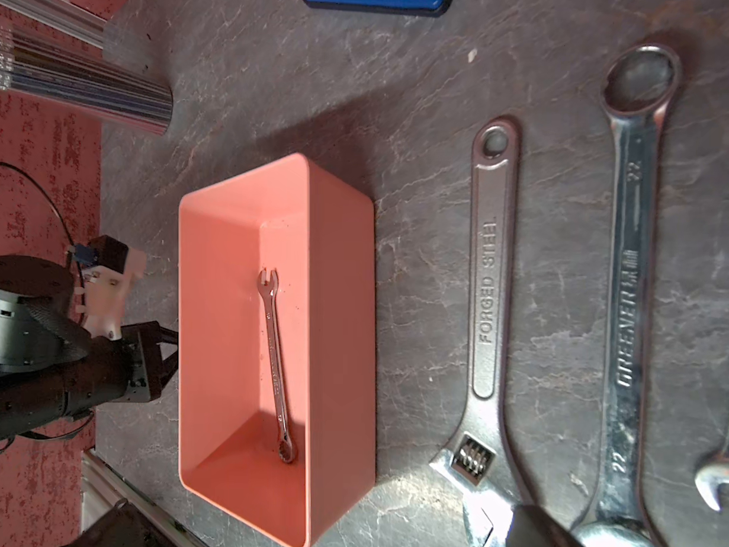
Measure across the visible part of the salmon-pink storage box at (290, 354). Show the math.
True size ≈ 16.7 cm
Endpoints: (179, 354), (375, 354)
Apparent size = 375 − 179 = 196 px
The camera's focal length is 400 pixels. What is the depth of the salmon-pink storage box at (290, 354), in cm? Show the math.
Distance = focal length × true size ÷ apparent size = 400 × 16.7 ÷ 196 = 34.1 cm
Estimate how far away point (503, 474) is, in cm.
23.7
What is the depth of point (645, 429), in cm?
20.2
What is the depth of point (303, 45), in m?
0.37
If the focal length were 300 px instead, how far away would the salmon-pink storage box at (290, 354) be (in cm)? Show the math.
Distance = focal length × true size ÷ apparent size = 300 × 16.7 ÷ 196 = 25.6 cm
